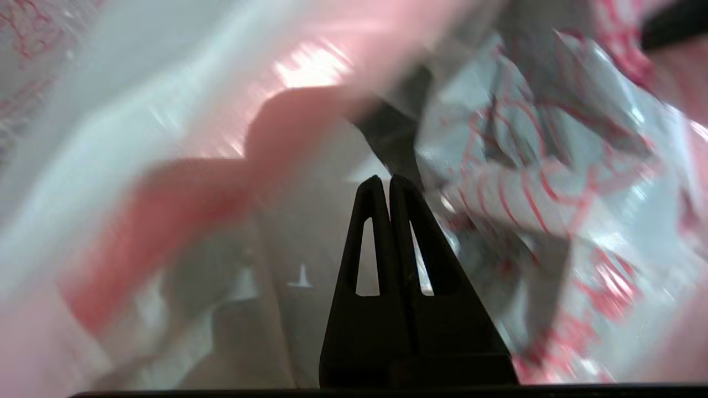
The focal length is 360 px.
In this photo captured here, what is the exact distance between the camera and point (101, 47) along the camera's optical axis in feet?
1.145

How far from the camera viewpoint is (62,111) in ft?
1.164

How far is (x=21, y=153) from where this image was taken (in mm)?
356

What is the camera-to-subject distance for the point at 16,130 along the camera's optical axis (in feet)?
1.133

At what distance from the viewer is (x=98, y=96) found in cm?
35.9

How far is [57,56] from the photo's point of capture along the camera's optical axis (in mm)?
336

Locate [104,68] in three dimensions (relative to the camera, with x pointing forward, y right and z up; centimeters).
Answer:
(35.4, -24.6, 13.4)

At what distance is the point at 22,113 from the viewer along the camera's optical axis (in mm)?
337

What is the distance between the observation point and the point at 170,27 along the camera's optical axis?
35.8 centimetres

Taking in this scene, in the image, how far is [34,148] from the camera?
35.9 centimetres
